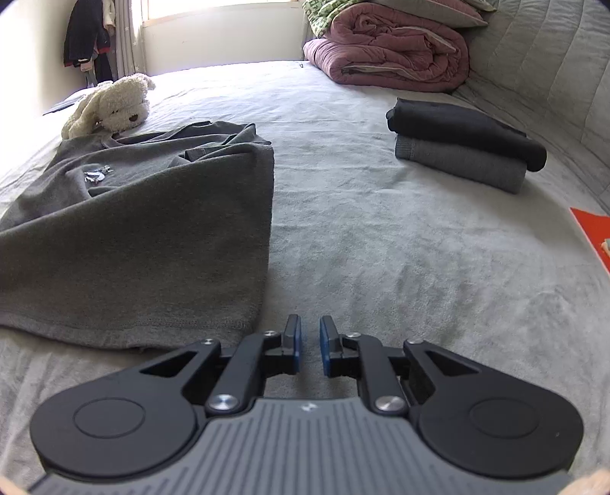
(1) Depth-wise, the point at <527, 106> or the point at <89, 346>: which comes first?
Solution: That's the point at <89, 346>.
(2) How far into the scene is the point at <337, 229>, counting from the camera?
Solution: Roughly 23.8 cm from the viewpoint.
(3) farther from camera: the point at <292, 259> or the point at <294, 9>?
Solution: The more distant is the point at <294, 9>.
